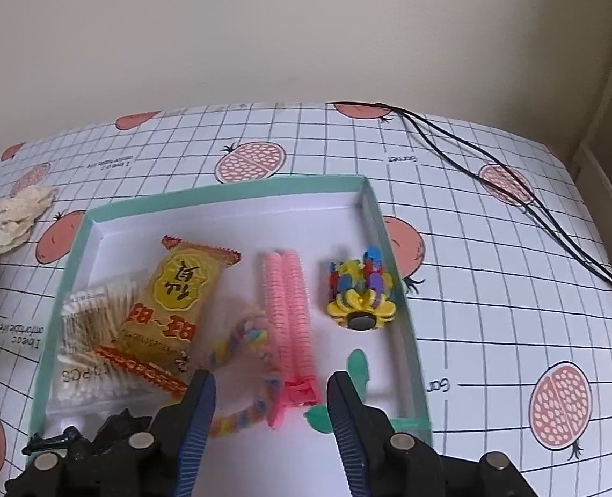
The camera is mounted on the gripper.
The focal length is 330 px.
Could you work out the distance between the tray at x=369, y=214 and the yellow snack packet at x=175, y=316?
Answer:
149 mm
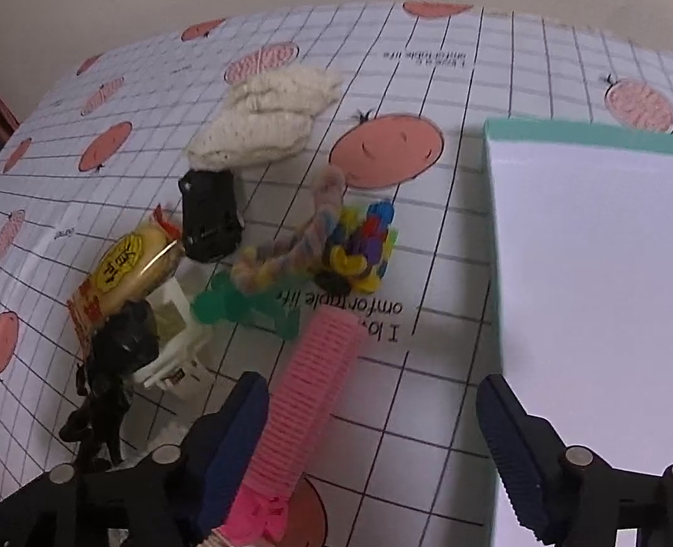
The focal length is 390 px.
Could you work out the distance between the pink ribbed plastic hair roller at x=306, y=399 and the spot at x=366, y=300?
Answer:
60 mm
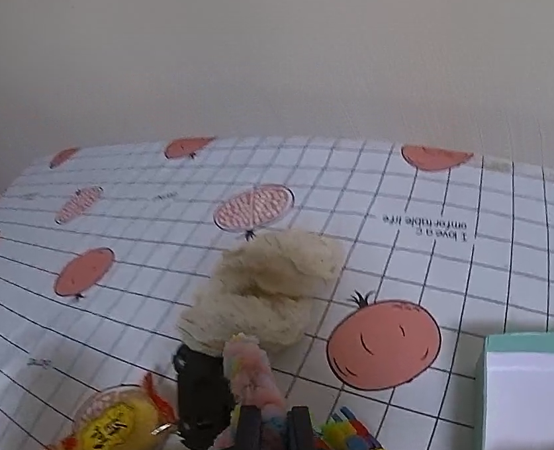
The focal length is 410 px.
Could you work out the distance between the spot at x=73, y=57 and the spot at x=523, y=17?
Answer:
612 mm
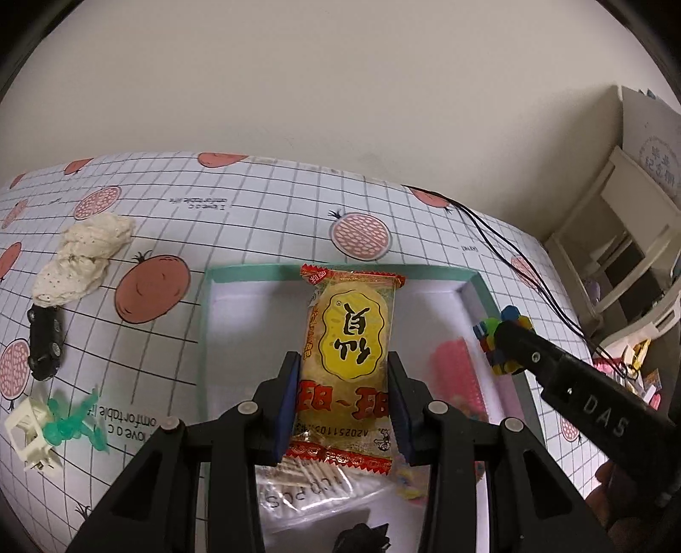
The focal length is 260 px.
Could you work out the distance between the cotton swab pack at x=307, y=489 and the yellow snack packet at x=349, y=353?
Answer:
71 mm
